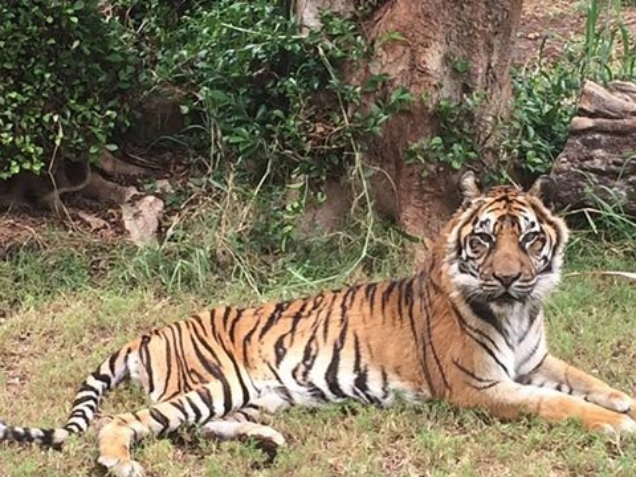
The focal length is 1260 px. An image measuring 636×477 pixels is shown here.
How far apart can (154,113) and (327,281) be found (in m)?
2.08

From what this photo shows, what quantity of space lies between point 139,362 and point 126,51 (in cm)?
288

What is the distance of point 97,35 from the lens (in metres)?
7.91

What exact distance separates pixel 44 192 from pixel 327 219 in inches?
74.5

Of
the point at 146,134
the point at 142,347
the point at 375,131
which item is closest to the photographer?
the point at 142,347

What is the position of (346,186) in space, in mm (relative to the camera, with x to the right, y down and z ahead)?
(173, -318, 7674)

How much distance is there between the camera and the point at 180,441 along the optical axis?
531 cm

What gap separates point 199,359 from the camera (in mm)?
5704

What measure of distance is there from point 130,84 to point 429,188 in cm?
210

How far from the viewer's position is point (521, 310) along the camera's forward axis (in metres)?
5.59

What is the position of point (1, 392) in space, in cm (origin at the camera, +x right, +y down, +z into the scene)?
(-148, 72, 592)

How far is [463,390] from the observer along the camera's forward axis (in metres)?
5.48

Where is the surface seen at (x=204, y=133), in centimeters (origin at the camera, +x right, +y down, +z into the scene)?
(-74, -69, 830)

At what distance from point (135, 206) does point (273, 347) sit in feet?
8.31

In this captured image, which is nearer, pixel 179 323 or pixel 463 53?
pixel 179 323

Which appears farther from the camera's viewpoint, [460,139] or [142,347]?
[460,139]

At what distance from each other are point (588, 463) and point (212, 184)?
3.63m

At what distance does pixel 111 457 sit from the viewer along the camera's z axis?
494 centimetres

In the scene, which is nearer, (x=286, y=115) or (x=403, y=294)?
(x=403, y=294)

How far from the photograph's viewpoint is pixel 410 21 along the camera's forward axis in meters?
7.42

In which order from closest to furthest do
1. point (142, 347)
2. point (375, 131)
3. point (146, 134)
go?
1. point (142, 347)
2. point (375, 131)
3. point (146, 134)

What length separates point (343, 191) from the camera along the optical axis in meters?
7.70

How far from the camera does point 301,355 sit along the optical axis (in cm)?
579
